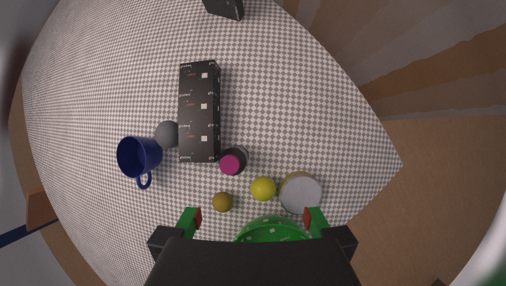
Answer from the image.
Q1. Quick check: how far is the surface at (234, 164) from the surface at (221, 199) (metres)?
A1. 0.103 metres

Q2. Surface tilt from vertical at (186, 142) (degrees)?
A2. 90°

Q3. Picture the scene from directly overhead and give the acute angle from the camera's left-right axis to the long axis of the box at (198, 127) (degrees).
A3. 89°

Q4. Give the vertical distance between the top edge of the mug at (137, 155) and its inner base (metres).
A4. 0.066 metres

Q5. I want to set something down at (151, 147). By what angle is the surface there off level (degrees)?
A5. 85°

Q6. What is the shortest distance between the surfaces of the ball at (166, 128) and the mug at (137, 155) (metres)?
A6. 0.012 metres

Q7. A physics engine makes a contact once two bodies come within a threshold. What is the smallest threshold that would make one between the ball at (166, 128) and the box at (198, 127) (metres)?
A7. 0.006 metres

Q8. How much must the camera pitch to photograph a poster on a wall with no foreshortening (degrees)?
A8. 86°

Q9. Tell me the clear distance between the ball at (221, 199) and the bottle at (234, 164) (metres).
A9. 0.049 metres

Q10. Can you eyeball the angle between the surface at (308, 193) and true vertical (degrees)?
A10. 90°

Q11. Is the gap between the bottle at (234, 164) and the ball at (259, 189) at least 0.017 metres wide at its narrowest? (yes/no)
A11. yes

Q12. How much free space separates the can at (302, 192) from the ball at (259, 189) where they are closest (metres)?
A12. 0.008 metres

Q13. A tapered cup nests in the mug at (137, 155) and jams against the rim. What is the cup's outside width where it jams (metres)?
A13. 0.080 metres

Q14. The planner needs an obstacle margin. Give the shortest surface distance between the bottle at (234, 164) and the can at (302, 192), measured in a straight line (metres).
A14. 0.078 metres

